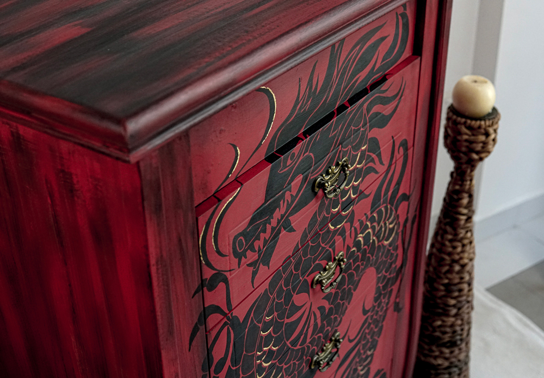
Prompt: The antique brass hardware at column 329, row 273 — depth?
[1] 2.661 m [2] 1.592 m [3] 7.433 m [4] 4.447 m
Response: [2]

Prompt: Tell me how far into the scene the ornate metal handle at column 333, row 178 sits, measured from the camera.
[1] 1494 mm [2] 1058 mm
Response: [1]

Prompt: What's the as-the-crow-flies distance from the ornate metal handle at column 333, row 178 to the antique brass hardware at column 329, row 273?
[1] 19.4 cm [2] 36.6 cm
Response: [1]

